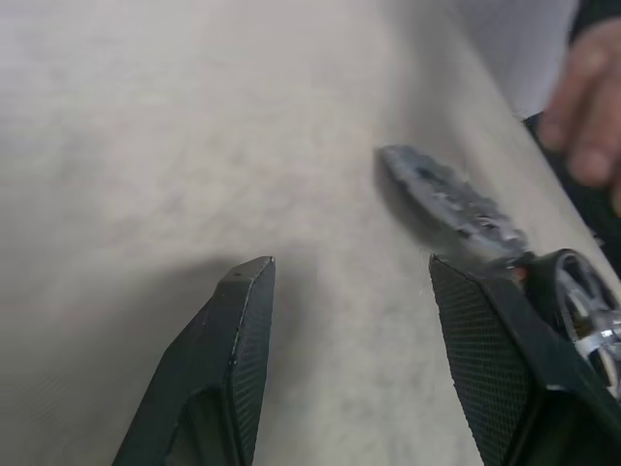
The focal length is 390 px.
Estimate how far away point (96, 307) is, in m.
0.08
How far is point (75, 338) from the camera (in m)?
0.08
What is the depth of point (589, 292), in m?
0.20
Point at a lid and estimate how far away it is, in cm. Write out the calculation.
Pixel: (451, 204)
Edge pixels: (391, 145), (517, 258)
Span in pixels = √((517 - 391)² + (258 - 145)²) = 169 px
Real span ≈ 8.5 cm
Distance = focal length × real span / span in pixels = 390 × 8.5 / 169 = 19.6 cm
